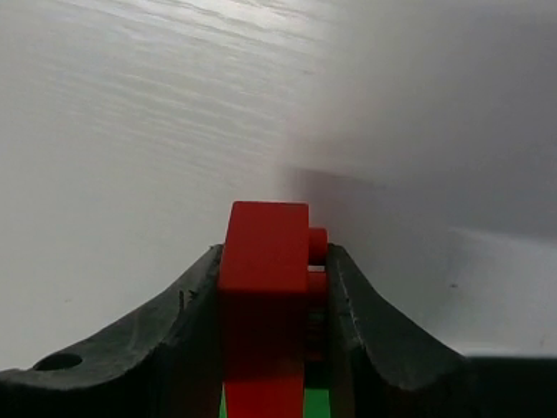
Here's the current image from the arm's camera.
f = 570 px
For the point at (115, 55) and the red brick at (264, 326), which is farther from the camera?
The point at (115, 55)
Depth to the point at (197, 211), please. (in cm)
17.6cm
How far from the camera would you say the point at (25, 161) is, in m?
0.186m
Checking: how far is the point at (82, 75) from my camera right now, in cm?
15.7cm
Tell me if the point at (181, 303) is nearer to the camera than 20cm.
Yes
